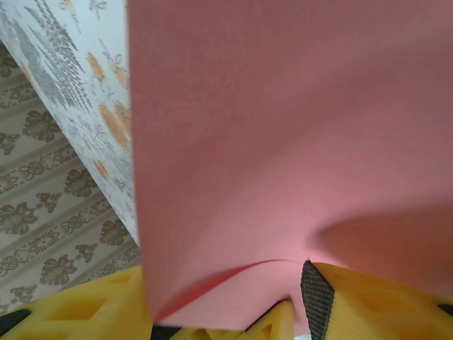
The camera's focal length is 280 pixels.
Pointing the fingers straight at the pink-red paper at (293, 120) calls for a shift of 1.4 centimetres to the right and 5.4 centimetres up.
